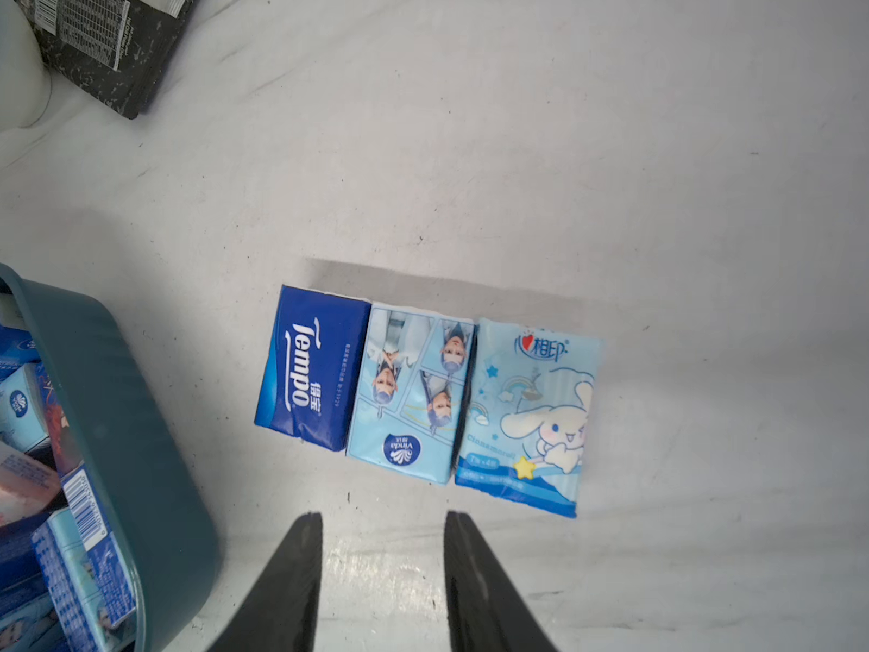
To reach the light-blue packet near (x=536, y=368), does the dark-blue packet near (x=308, y=388) need to go left or right, judging by the image? Answer: Right
Would the fingertips end up beyond the dark-blue packet near (x=308, y=388) if the gripper moved forward exactly 0.2 meters? Return a boolean. Answer: True
